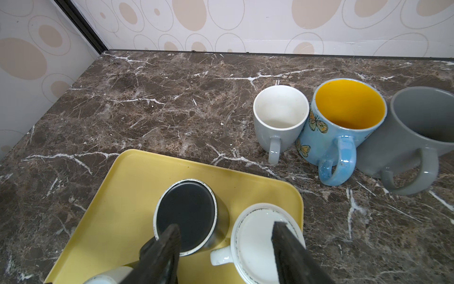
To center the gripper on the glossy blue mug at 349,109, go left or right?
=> right
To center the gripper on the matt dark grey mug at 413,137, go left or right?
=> right
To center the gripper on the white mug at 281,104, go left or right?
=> right
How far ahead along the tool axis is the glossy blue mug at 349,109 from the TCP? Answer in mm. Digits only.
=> 183
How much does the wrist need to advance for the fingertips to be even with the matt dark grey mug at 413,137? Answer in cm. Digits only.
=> 9.7
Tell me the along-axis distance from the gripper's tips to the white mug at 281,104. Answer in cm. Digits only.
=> 20.3
